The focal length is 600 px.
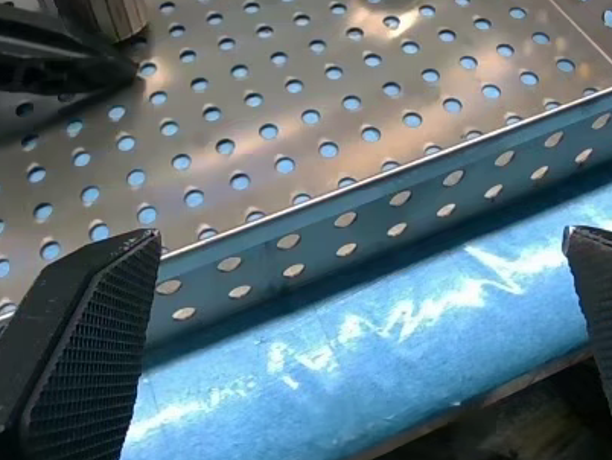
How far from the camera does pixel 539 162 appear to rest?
0.572 ft

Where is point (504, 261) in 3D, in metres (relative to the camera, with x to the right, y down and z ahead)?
(0.058, 0.009, 0.179)

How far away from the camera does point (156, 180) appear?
190 millimetres

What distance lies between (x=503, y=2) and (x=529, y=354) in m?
0.131

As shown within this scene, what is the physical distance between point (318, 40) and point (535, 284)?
11.1 centimetres

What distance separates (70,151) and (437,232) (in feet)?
0.399

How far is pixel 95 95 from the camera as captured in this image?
210 mm

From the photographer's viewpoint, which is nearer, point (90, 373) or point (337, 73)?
point (90, 373)

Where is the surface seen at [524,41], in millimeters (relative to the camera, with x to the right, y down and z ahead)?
(78, -67, 211)

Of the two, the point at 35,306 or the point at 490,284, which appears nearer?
the point at 35,306

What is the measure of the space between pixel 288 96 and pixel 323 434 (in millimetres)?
107

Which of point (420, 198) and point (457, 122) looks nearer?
point (420, 198)

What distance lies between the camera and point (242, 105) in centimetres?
20.2

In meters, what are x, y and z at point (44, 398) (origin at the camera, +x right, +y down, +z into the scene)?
(-0.027, 0.017, 0.063)

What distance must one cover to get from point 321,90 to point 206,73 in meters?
0.042

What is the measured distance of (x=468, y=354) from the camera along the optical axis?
0.170 meters

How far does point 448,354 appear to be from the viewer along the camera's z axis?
0.558ft

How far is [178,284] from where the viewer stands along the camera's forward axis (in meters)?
0.151

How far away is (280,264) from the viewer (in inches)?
6.35

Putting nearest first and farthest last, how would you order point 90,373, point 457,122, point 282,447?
point 90,373
point 282,447
point 457,122

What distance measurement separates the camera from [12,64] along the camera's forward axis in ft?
0.603

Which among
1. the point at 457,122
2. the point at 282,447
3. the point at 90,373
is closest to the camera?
the point at 90,373

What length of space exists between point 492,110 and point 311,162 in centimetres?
6.3
